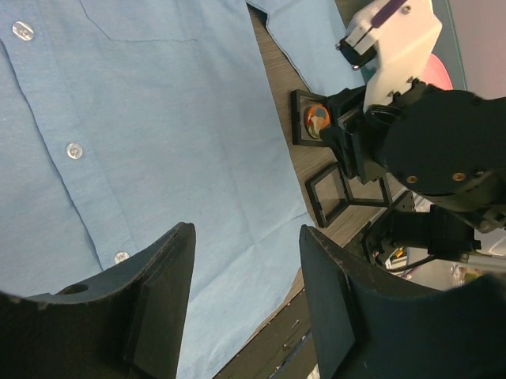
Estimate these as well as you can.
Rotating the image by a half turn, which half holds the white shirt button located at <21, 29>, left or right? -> Right.
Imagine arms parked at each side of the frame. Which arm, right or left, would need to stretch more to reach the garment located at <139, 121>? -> Right.
